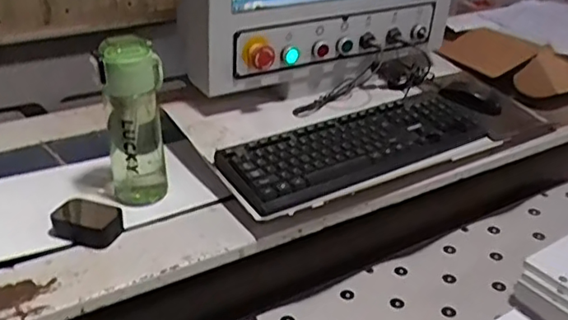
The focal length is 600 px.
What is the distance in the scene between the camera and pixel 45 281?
700 millimetres

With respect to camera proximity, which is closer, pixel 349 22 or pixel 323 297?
pixel 323 297

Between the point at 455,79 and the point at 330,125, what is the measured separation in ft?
0.942

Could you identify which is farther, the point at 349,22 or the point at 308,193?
the point at 349,22

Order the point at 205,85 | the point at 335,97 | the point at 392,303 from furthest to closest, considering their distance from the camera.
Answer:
the point at 335,97, the point at 205,85, the point at 392,303

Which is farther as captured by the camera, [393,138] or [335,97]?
[335,97]

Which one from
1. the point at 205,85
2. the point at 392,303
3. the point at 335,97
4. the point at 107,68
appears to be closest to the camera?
the point at 107,68

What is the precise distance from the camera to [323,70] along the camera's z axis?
40.50 inches

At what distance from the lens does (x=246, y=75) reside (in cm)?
92.2

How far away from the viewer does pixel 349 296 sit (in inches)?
33.61

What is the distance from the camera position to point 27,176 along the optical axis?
89.6 cm

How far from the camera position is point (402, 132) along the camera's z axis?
0.938 m

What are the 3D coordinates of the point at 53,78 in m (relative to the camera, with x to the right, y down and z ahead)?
(-0.602, -0.212, 1.564)

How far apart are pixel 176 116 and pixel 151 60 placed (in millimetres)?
189

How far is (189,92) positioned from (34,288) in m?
0.398

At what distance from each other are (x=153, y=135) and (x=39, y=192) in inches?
8.13

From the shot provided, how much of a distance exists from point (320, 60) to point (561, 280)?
1.630 ft

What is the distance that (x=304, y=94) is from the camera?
106.6 centimetres

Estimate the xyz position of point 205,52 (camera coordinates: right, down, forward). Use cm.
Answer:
(-11.9, -16.3, 90.7)

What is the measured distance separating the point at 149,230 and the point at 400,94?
0.509m

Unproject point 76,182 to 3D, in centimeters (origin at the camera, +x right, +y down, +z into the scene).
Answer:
(-31.0, 3.4, 89.2)

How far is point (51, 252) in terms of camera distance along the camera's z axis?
74.4 centimetres

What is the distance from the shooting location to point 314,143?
87.6 cm
